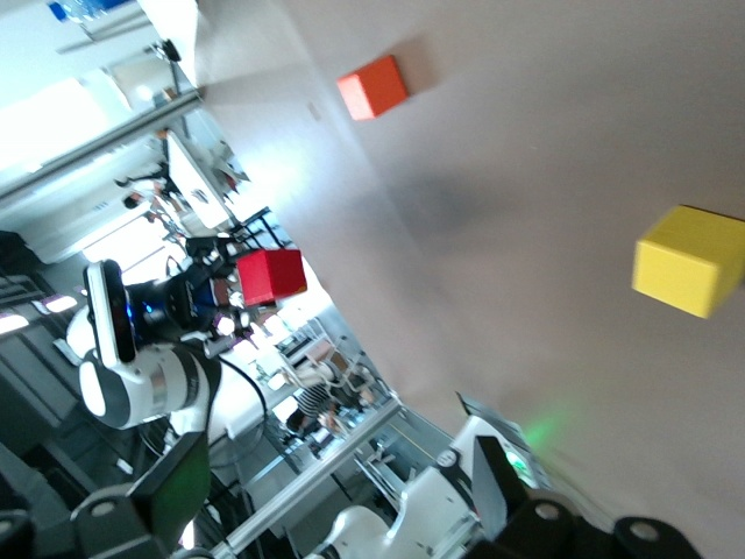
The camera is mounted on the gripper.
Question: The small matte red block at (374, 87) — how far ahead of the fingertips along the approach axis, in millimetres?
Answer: 329 mm ahead.

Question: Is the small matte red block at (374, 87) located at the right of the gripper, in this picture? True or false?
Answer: true

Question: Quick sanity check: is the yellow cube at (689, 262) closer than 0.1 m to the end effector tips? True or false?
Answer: false

